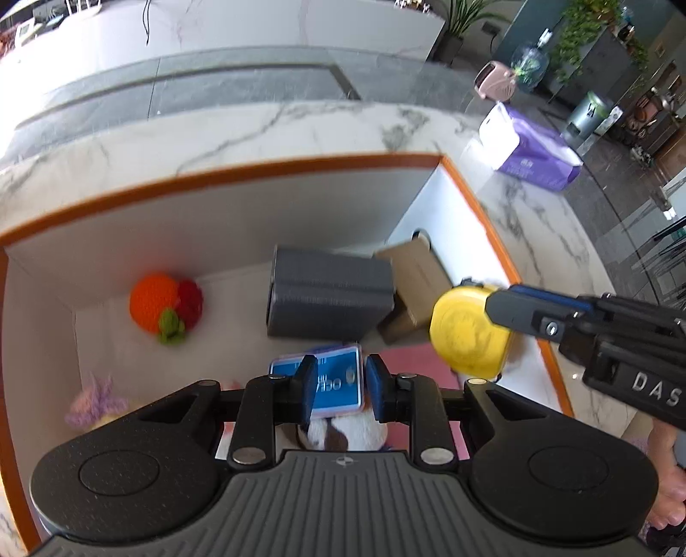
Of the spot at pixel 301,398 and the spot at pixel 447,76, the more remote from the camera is the spot at pixel 447,76.
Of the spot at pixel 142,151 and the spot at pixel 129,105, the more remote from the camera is the spot at pixel 129,105.
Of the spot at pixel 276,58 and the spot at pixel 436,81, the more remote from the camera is the spot at pixel 436,81.
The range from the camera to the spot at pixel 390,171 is 7.8in.
